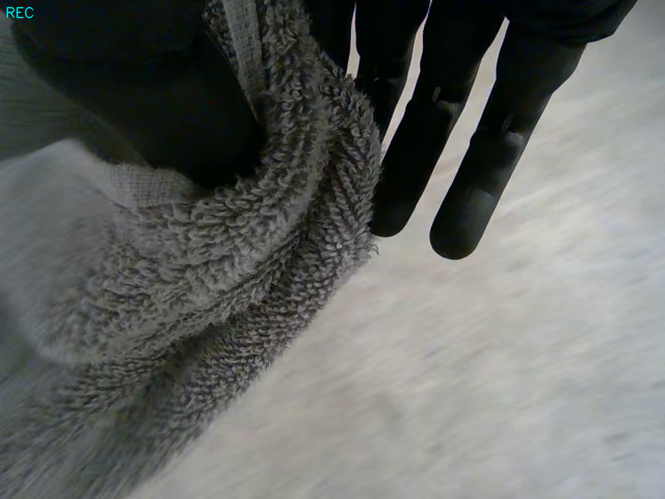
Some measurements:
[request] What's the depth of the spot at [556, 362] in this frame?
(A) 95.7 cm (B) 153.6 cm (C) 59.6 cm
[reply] (C) 59.6 cm
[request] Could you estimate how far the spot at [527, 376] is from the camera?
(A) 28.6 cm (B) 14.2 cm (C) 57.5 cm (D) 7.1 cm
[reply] (C) 57.5 cm
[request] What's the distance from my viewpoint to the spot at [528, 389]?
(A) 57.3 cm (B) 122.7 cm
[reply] (A) 57.3 cm
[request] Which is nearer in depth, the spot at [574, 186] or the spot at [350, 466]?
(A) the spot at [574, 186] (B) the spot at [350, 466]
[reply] (B) the spot at [350, 466]
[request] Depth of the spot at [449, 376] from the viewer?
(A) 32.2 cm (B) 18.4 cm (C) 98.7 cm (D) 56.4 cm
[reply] (D) 56.4 cm
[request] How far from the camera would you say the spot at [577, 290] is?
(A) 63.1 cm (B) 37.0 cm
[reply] (A) 63.1 cm
